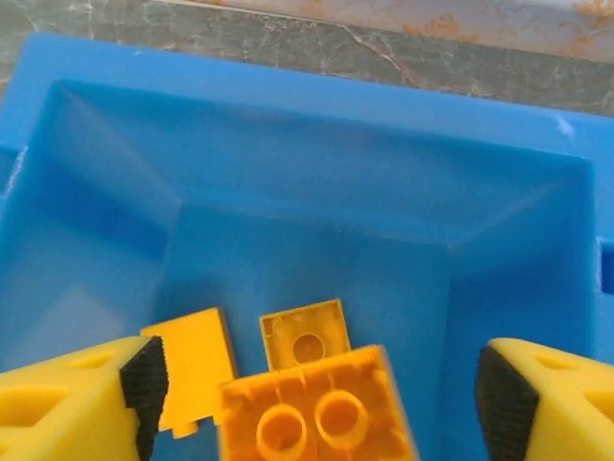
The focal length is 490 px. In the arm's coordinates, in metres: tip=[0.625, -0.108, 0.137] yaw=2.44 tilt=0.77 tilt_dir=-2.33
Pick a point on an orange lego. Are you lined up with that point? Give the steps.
Orange lego: at (323, 418)
Where the gripper would land if it went straight down: (314, 356)
Error right in the picture ≈ 0.002 m
Error up in the picture ≈ -0.015 m
Picture right, in the arm's axes = (cos(yaw), sin(yaw)) = (cos(2.44), sin(2.44)) = (-0.764, 0.645)
Picture up, in the arm's axes = (-sin(yaw), cos(yaw)) = (-0.645, -0.764)
Move = error right × picture right + error up × picture up = 0.002 × (-0.764, 0.645) + (-0.015) × (-0.645, -0.764) = (0.008, 0.013) m
Goal = tip + move = (0.625, -0.108) + (0.008, 0.013) = (0.633, -0.095) m
Distance to move = √(0.008² + 0.013²) = 0.015 m
Lined up (within 0.02 m)? 0.015 < 0.02, so yes
